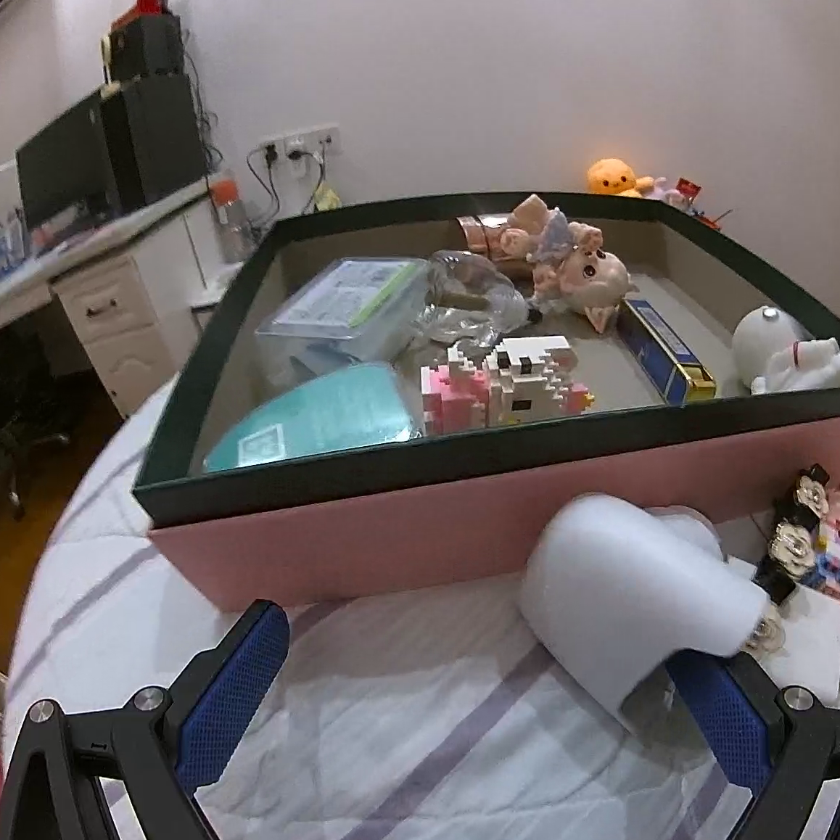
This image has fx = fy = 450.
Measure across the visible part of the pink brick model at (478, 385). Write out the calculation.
Real size: about 5.0 cm
Edges: (422, 394), (570, 372)
Size in pixels = sqrt((570 - 422)^2 + (394 - 372)^2) = 150 px
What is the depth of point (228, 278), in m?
1.005
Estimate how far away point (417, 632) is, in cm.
12.5
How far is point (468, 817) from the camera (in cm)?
8.8
